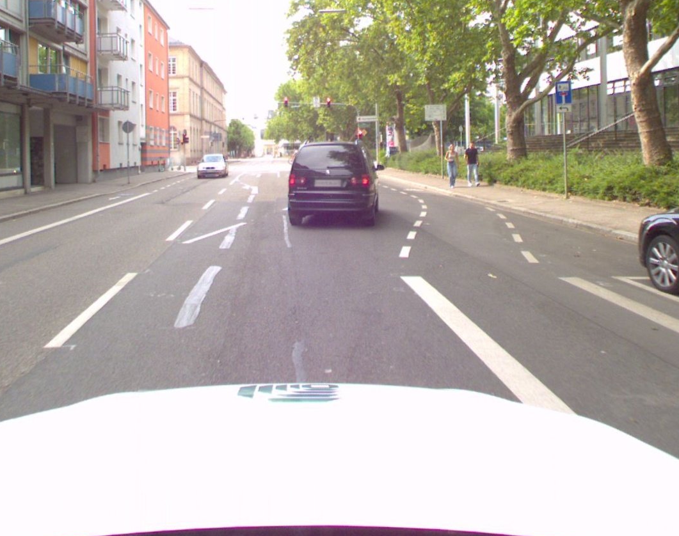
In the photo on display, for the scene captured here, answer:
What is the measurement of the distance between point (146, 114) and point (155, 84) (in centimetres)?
428

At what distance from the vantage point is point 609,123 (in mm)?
32969

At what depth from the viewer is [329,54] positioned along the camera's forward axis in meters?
44.6

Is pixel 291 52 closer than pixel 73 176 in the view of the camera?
No

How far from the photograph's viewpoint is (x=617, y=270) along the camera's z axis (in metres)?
8.37

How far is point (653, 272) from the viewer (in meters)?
7.36

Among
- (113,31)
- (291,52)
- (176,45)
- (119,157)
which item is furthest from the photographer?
(176,45)

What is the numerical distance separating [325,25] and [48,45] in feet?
58.1

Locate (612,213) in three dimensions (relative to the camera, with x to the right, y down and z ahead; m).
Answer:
(5.73, -1.23, 13.92)

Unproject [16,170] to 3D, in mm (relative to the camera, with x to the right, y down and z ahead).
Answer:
(-12018, -3494, 21686)

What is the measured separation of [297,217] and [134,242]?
335 cm

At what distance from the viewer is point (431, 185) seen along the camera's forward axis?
25.8 m

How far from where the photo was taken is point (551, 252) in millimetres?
9765

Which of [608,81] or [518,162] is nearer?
[518,162]

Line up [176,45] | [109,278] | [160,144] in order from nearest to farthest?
[109,278] < [160,144] < [176,45]

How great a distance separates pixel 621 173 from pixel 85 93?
19.8 meters

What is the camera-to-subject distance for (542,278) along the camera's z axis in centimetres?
777

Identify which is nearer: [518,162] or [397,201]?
[397,201]

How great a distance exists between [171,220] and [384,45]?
97.8ft

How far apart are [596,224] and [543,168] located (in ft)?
29.1

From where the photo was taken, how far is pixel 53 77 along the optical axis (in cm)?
2148

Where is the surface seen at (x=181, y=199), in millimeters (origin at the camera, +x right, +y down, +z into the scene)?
(-5337, -2237, 20188)

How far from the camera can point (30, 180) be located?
22.2m
